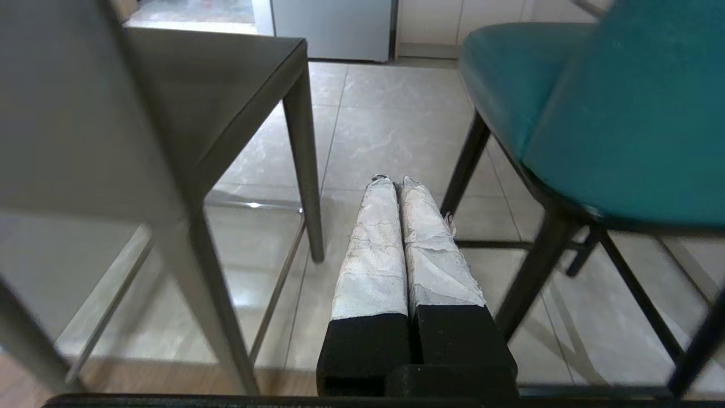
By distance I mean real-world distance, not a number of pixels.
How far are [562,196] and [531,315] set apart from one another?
2.025 ft

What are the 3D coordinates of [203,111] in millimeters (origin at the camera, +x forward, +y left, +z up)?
(390, 171, 104)

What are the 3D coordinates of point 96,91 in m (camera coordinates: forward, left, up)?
(0.231, 0.170, 0.075)

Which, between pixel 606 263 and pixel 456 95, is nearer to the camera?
pixel 606 263

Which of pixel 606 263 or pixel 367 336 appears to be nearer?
pixel 367 336

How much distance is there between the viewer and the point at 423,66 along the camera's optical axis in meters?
1.997

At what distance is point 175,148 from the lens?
29.5 cm

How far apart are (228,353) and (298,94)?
41.7cm

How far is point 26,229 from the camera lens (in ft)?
2.318

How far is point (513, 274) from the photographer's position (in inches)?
38.02

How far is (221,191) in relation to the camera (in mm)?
1190

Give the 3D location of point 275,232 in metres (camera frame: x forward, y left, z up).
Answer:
(1.054, 0.253, -0.066)

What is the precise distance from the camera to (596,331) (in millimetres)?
846

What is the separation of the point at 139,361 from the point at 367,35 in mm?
1761

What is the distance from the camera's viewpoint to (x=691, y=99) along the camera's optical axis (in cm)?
25.1

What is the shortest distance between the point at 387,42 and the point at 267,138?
939mm

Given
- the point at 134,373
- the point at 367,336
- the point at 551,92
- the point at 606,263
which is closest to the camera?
the point at 367,336

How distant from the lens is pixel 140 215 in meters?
0.311

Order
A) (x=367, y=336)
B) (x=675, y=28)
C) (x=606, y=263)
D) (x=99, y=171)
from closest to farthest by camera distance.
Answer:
(x=367, y=336)
(x=675, y=28)
(x=99, y=171)
(x=606, y=263)

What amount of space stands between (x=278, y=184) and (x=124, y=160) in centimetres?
96.2

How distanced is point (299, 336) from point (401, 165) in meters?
0.725

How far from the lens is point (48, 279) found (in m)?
0.761

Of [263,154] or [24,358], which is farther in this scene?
[263,154]
